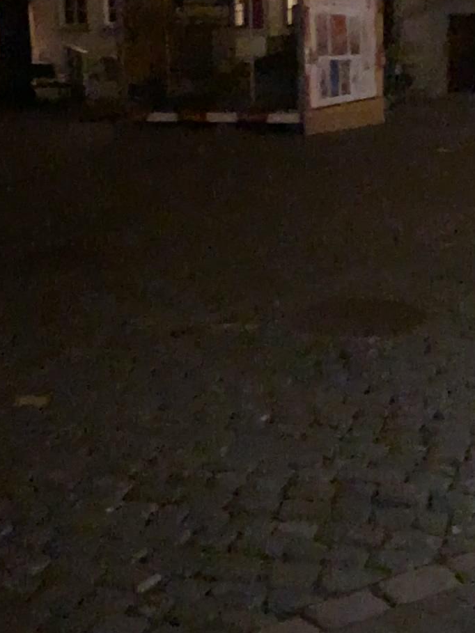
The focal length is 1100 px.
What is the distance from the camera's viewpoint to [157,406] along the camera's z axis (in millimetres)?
4398

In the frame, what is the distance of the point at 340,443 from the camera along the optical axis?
3971mm

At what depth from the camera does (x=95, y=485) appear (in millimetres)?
3692

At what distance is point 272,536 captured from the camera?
3286 mm

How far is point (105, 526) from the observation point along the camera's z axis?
11.1ft

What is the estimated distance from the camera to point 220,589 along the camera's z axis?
2994 mm
